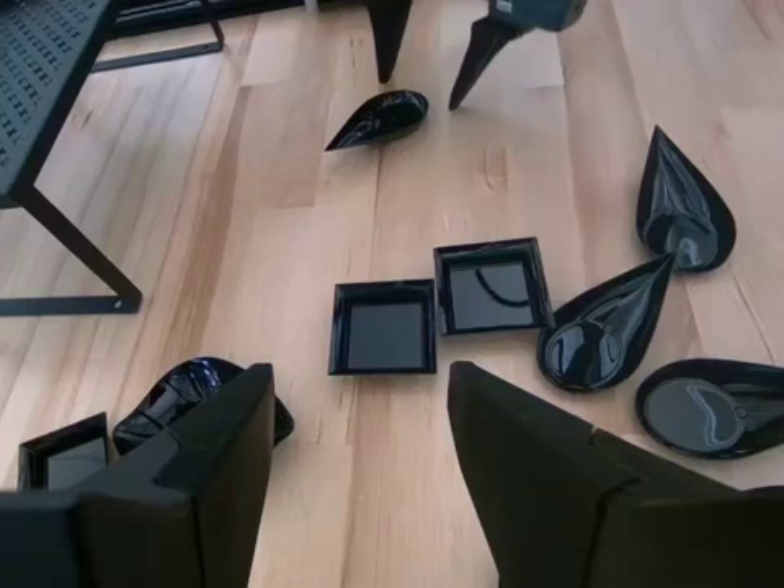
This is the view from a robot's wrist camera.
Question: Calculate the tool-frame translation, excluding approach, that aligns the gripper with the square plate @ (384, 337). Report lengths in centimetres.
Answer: right by 3.0 centimeters, down by 7.7 centimeters

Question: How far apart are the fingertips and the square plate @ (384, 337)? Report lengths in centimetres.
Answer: 21.6 centimeters

